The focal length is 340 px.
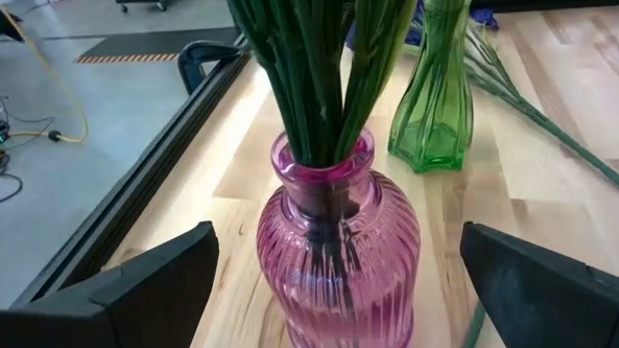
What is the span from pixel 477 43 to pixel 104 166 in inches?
74.14

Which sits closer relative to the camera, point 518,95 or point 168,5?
point 518,95

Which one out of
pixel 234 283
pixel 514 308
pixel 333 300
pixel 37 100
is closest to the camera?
pixel 514 308

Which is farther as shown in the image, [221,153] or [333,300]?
[221,153]

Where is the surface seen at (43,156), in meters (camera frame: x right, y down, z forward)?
(-1.516, -0.101, 1.915)

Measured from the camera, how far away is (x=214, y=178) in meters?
0.286

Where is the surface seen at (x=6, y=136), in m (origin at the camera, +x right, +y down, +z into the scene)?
(-1.900, -0.235, 2.113)

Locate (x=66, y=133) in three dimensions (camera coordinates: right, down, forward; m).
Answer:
(-1.480, -0.247, 2.048)

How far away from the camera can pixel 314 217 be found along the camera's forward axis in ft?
0.347

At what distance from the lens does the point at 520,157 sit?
9.84 inches

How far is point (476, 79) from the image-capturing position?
319mm

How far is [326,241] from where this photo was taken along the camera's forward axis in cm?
10.9

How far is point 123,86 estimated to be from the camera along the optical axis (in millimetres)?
2372

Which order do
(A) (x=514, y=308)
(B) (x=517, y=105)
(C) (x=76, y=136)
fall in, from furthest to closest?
(C) (x=76, y=136), (B) (x=517, y=105), (A) (x=514, y=308)

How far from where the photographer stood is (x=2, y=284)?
1.321 m

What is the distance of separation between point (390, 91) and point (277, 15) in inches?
11.27

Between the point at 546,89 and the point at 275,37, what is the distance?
32.5 centimetres

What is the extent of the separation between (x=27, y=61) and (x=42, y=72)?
39.2cm

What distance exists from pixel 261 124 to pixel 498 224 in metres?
0.220

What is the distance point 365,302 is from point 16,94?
11.003 ft

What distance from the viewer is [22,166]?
1880 mm

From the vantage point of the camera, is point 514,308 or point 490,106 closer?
point 514,308

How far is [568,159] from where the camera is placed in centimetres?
24.2
